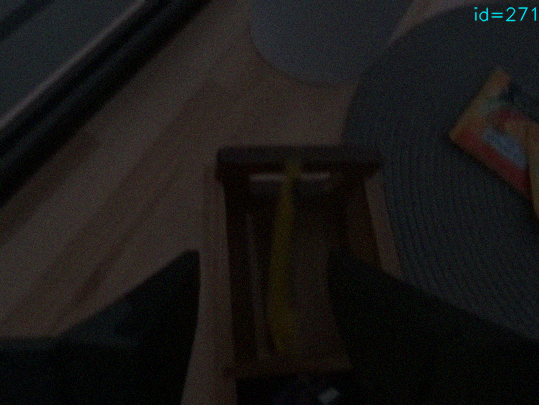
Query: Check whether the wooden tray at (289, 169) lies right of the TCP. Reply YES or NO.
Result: YES
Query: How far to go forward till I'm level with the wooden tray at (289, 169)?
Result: 49 mm
